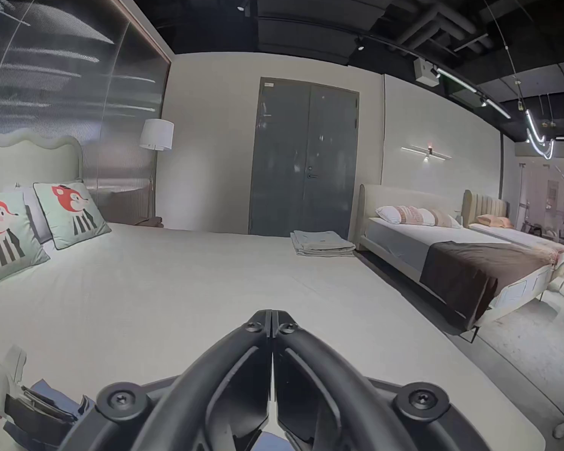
- Find the depth of the spot at pixel (x=140, y=75). Round it.
- 6 feet
- what depth is the spot at pixel (x=376, y=213) at
Round it.
- 9 feet
- How far away from the viewer does the spot at pixel (x=167, y=59) sit? Round it.
- 7 feet
- I'd like to know the distance between the spot at pixel (x=140, y=75) and the spot at pixel (x=352, y=147). Round it.
- 10 feet
